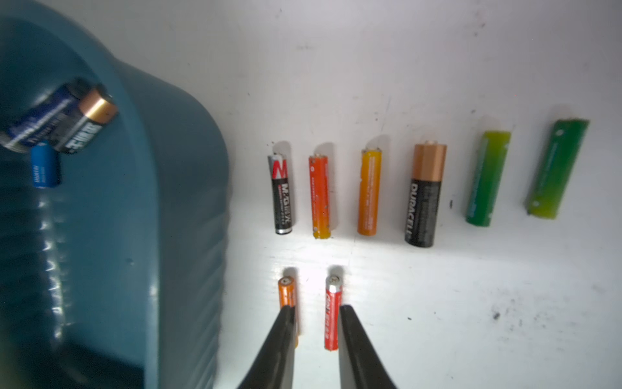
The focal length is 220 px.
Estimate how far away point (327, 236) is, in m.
0.121
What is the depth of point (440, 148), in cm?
10.1
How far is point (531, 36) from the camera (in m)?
0.097
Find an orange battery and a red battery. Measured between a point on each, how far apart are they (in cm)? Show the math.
Orange battery: pixel (287, 292), depth ~ 13.0 cm
Red battery: pixel (331, 313), depth ~ 12.8 cm
Gap in the image plane ~ 2.8 cm
Depth gap = 13.0 - 12.8 = 0.2 cm
Straight-line distance = sqrt(gap in the image plane**2 + depth gap**2) = sqrt(2.8**2 + 0.2**2) = 2.8 cm
